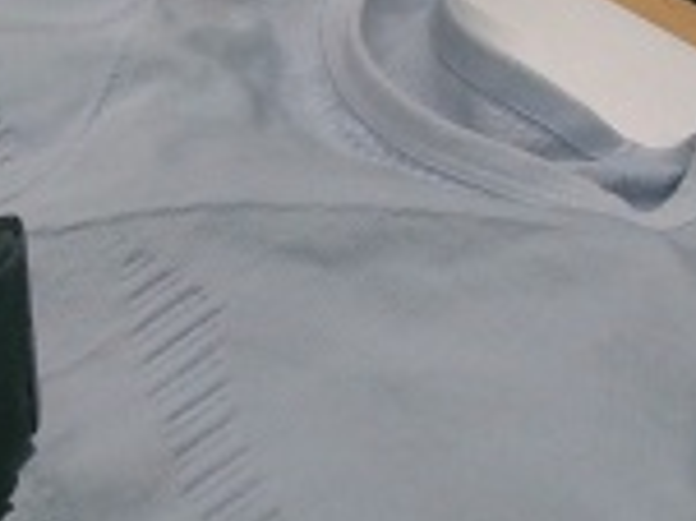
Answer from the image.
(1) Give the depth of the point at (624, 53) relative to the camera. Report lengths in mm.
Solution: about 393 millimeters
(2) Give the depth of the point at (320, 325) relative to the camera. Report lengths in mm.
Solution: about 226 millimeters
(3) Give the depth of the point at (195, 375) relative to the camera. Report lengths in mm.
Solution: about 210 millimeters
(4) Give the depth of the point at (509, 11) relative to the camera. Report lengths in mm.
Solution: about 394 millimeters
